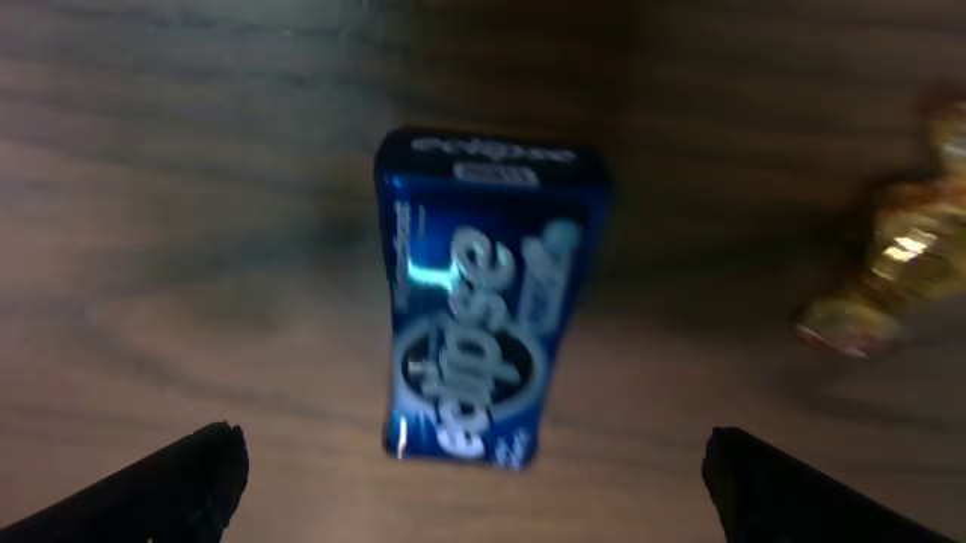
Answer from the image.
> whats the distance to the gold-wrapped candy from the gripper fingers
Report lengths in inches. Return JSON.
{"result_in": 3.7}
